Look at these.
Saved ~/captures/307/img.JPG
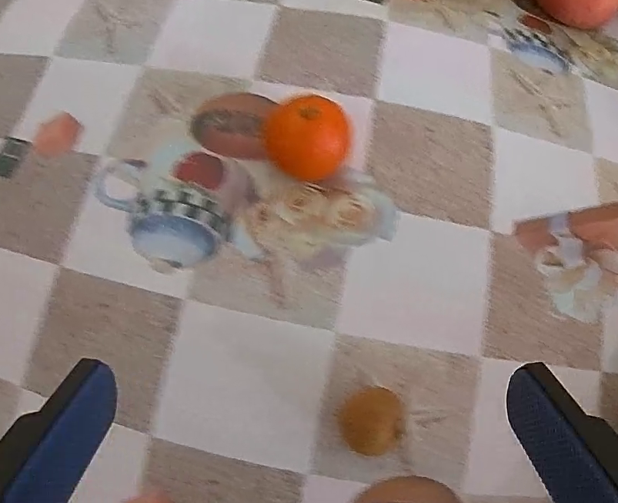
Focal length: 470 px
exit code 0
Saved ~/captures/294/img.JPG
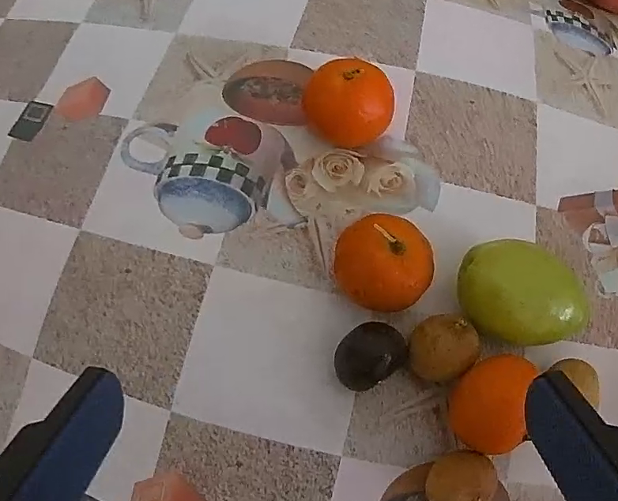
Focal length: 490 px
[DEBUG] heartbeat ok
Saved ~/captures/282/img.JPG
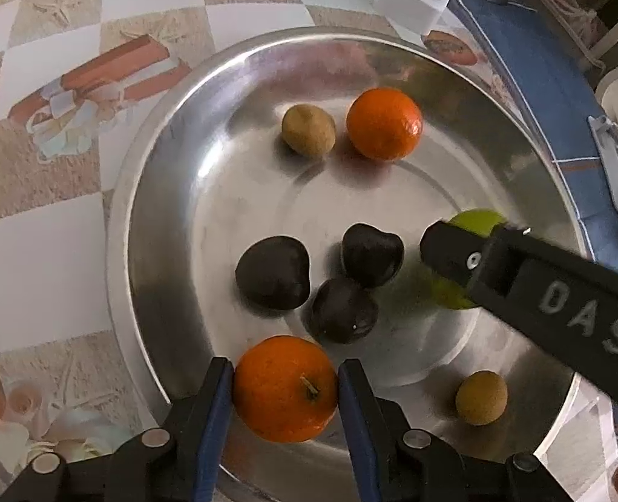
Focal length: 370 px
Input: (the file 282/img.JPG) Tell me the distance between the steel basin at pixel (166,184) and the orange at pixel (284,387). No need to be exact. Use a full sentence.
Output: The distance from the steel basin at pixel (166,184) to the orange at pixel (284,387) is 9 cm.
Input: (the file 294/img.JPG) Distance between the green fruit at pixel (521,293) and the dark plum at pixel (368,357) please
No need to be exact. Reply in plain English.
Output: Straight-line distance, the green fruit at pixel (521,293) to the dark plum at pixel (368,357): 6 cm.
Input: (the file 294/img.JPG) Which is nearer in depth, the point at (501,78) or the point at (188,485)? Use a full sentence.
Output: In the depth comparison of the point at (501,78) and the point at (188,485), the closer one is the point at (188,485).
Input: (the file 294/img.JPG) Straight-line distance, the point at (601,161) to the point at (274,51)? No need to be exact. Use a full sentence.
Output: From the point at (601,161) to the point at (274,51) it is 18 cm.
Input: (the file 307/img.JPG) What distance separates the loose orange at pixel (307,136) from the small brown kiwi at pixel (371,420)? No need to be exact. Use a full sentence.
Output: The small brown kiwi at pixel (371,420) lies at a distance from the loose orange at pixel (307,136) of about 12 cm.
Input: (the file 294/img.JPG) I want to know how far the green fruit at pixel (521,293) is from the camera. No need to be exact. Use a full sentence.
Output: The distance between the lens and the green fruit at pixel (521,293) is 16 cm.
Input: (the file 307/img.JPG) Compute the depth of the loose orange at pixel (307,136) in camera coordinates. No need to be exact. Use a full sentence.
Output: In camera coordinates, the loose orange at pixel (307,136) has a depth of 20 cm.
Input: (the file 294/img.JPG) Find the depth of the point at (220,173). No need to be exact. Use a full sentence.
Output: The camera is separated from the point at (220,173) by 21 cm.
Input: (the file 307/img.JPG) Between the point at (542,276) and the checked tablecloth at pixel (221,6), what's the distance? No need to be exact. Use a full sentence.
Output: Going straight from the point at (542,276) to the checked tablecloth at pixel (221,6) covers 24 cm.
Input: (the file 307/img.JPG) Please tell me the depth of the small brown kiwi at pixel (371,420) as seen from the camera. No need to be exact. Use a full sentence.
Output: The depth of the small brown kiwi at pixel (371,420) is 17 cm.
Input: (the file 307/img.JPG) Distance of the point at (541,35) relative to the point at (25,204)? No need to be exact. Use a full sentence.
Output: distance from the point at (25,204) to the point at (541,35) is roughly 33 cm
